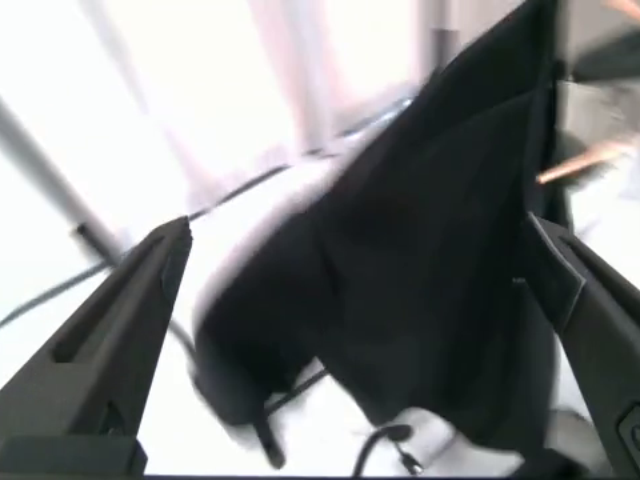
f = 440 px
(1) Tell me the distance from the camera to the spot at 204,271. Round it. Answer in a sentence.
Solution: The distance from the camera to the spot at 204,271 is 1.5m.
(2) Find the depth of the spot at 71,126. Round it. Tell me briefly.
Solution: The camera is separated from the spot at 71,126 by 1.3m.
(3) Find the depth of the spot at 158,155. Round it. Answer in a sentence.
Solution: From where the picture was taken, the spot at 158,155 is about 1.5m away.
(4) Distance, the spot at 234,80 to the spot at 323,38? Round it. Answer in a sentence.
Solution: In the real scene, the spot at 234,80 and the spot at 323,38 are separated by 0.4m, point to point.
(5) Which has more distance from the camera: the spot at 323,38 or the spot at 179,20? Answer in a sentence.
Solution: Seen from the camera, of the spot at 179,20 and the spot at 323,38 the further one is the spot at 323,38.
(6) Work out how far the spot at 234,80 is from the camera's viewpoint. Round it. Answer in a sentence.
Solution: The camera sees the spot at 234,80 at a depth of 1.5m.
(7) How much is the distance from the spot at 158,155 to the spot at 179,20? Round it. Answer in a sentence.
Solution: The straight-line distance between the spot at 158,155 and the spot at 179,20 is 0.4m.
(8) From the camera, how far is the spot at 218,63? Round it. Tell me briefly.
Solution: The spot at 218,63 is at a depth of 1.4m.
